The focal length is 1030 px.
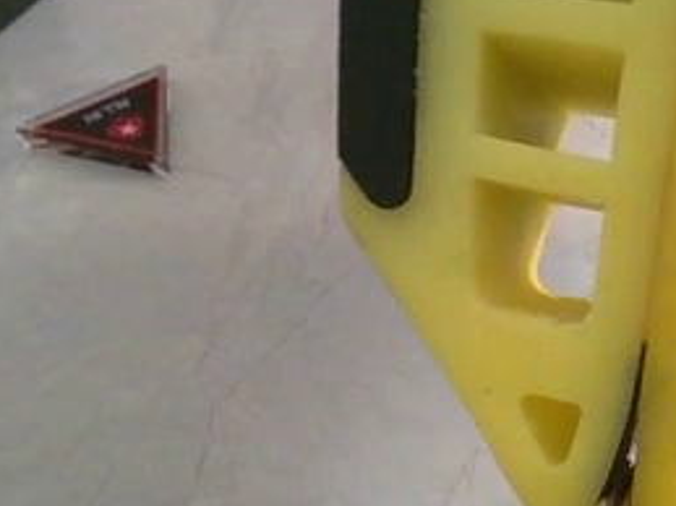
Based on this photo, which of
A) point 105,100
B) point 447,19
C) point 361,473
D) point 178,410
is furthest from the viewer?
point 105,100

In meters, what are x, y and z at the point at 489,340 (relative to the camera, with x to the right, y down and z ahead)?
(0.012, 0.007, 0.081)

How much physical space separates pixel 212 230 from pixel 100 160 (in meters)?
0.067

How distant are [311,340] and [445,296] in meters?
0.276

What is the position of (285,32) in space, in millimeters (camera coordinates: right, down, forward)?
(-23, -105, 501)

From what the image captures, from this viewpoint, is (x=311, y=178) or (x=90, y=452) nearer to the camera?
(x=90, y=452)

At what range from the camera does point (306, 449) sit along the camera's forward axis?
0.322m

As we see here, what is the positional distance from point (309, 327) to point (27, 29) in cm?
24.9

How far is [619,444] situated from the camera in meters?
0.080

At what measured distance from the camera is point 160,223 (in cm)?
40.7

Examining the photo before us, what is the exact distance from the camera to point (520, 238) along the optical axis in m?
0.091

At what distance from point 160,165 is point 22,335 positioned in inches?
3.65

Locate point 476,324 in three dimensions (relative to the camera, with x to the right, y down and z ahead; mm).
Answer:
(11, 6, 81)

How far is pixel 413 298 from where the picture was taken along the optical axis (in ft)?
0.272

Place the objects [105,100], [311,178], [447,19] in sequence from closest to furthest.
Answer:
[447,19]
[311,178]
[105,100]

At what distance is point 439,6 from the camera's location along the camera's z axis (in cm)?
7.5

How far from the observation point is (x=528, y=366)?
81 millimetres

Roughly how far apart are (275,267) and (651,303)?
0.312 m

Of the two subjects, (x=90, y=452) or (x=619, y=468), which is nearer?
(x=619, y=468)

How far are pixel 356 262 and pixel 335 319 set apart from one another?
29 mm

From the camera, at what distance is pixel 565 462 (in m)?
0.082

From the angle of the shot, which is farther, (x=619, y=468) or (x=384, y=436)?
(x=384, y=436)

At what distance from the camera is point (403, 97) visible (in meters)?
0.078
